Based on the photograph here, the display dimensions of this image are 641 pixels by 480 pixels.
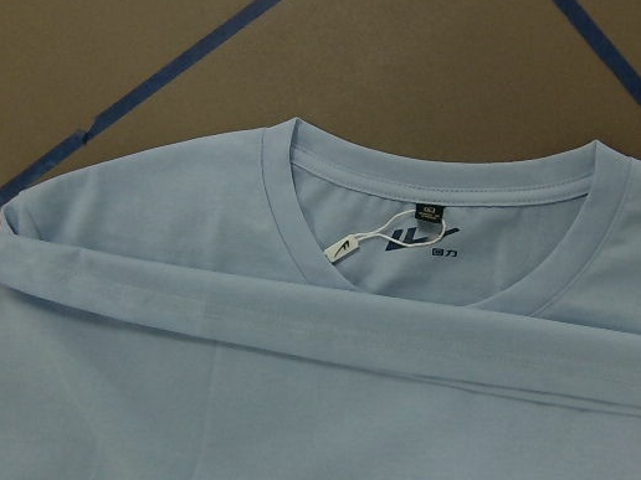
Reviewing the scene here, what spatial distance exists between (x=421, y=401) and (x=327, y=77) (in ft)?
0.618

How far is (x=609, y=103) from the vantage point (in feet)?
1.001

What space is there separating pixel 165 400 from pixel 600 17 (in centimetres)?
31.8

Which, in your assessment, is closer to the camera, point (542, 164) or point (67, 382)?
point (542, 164)

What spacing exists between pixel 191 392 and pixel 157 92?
0.177m

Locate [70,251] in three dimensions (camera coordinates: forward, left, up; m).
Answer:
(0.338, 0.145, -0.007)

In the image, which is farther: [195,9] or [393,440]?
[195,9]

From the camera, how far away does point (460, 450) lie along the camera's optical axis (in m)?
0.293

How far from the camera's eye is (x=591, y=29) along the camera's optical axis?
1.024ft

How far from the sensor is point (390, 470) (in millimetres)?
297

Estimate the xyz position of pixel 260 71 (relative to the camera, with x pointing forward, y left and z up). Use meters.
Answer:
(0.340, 0.035, 0.098)

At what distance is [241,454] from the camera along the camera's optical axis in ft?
1.015

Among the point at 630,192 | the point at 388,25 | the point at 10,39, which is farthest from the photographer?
the point at 10,39

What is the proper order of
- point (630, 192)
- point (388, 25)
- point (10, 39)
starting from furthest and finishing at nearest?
point (10, 39) > point (388, 25) > point (630, 192)

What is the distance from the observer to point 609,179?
0.295 m

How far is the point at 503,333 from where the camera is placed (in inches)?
11.63

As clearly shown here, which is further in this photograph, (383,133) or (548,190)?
(383,133)

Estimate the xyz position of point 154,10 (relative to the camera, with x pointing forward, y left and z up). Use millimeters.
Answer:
(356, 100, 139)

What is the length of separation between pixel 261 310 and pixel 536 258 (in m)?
0.151

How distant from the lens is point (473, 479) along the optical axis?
0.290 meters

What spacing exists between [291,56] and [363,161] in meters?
0.077

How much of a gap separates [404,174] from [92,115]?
0.625ft

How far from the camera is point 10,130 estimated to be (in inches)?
14.19
